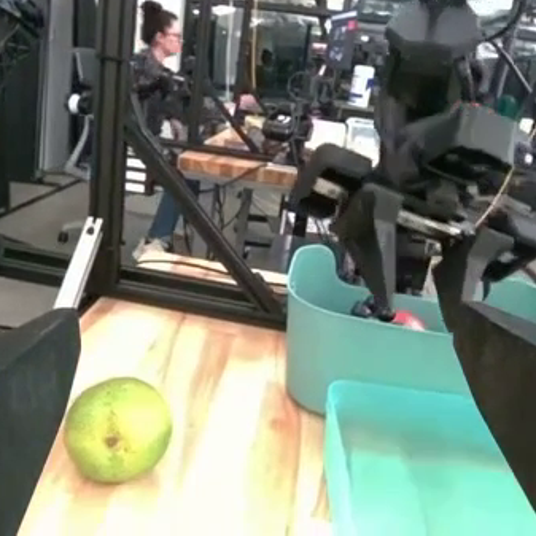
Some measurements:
depth reading for the green pear at (118, 423): 37 cm
the green pear at (118, 423) aperture needed: 8 cm
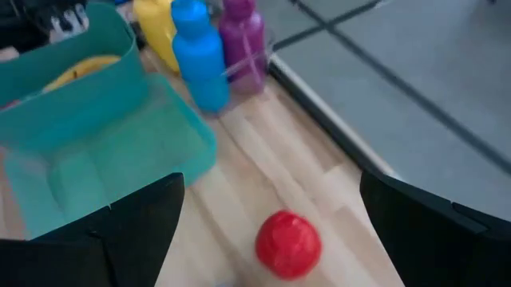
depth reading for the fruit at (81, 68): 48 cm
the red food at (288, 241) aperture needed: 7 cm
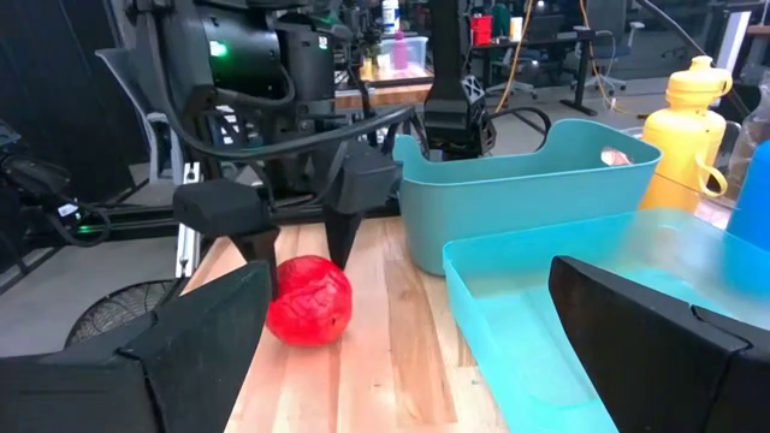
depth reading for the red food at (311, 308): 32 cm
